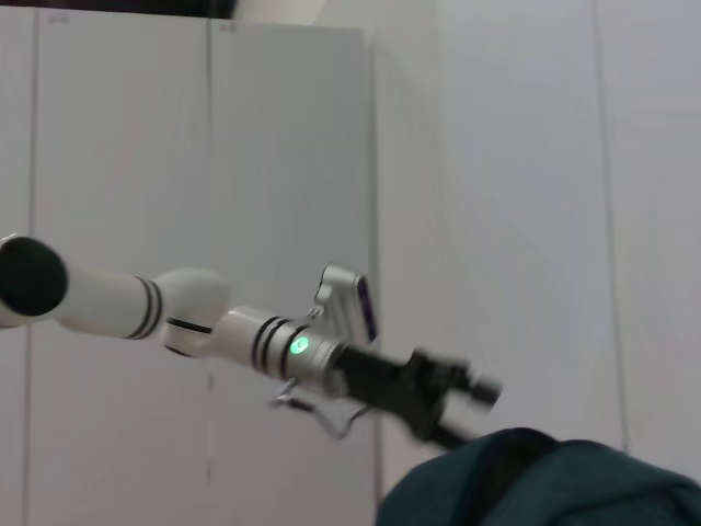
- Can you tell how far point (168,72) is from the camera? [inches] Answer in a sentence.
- Point (168,72) is at a depth of 54.7 inches.
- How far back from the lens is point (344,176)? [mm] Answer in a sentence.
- From where the picture was taken, point (344,176) is about 1454 millimetres away.
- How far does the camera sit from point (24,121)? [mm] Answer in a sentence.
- The distance between the lens and point (24,121) is 1334 millimetres.
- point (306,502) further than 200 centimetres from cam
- No
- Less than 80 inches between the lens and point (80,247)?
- Yes
